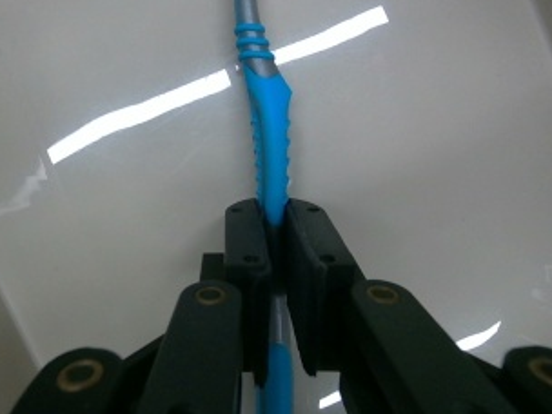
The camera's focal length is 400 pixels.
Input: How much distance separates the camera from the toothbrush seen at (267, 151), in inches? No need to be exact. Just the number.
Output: 3
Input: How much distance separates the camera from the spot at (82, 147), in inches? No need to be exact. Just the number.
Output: 4
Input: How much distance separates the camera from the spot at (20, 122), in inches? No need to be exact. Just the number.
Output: 4
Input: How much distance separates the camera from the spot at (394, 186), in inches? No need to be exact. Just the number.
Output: 5
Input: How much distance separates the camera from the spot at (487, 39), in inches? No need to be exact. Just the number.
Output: 5
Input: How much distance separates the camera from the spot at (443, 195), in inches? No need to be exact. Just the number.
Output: 5
